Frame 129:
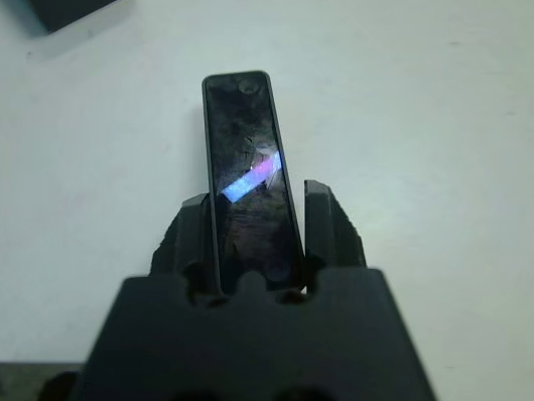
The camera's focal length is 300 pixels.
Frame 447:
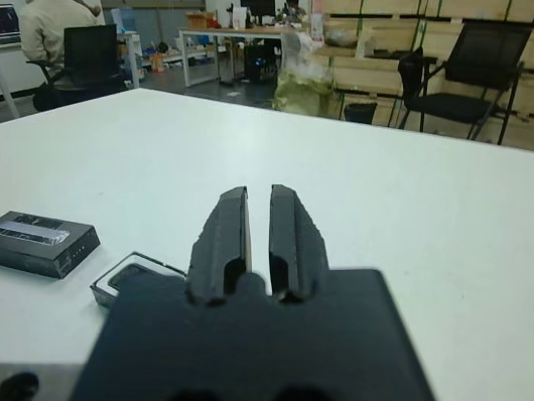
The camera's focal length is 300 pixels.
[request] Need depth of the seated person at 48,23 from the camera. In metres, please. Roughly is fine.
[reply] Along the camera's viewing axis, the seated person at 48,23 is 1.65m out.
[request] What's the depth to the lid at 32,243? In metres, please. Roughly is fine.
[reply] The lid at 32,243 appears at a camera distance of 0.28m.
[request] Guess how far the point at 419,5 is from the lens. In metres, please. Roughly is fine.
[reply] The point at 419,5 is at a depth of 2.45m.
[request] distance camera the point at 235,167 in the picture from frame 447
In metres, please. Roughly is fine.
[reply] The camera is separated from the point at 235,167 in the picture from frame 447 by 0.48m.
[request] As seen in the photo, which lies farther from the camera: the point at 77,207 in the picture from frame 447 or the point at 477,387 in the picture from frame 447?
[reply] Comparing the point at 477,387 in the picture from frame 447 and the point at 77,207 in the picture from frame 447, the more distant object is the point at 77,207 in the picture from frame 447.
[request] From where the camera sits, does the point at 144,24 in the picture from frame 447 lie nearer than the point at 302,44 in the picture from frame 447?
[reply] no
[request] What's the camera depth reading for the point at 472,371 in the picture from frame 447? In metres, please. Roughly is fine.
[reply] The distance between the lens and the point at 472,371 in the picture from frame 447 is 0.21m.
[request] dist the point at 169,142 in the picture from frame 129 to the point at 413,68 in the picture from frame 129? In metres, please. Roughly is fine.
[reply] The 3D distance between the point at 169,142 in the picture from frame 129 and the point at 413,68 in the picture from frame 129 comes to 0.13m.
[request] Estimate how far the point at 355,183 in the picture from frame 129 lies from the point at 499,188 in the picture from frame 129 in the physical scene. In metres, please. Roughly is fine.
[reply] The 3D distance between the point at 499,188 in the picture from frame 129 and the point at 355,183 in the picture from frame 129 comes to 0.07m.
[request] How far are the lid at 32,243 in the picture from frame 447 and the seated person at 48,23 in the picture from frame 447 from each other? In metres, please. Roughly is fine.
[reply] The distance separating the lid at 32,243 in the picture from frame 447 and the seated person at 48,23 in the picture from frame 447 is roughly 1.99m.
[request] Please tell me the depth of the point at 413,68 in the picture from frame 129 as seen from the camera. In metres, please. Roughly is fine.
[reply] The range from the camera to the point at 413,68 in the picture from frame 129 is 0.16m.
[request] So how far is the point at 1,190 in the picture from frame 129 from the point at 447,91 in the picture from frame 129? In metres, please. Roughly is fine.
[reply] The actual distance between the point at 1,190 in the picture from frame 129 and the point at 447,91 in the picture from frame 129 is close to 0.21m.
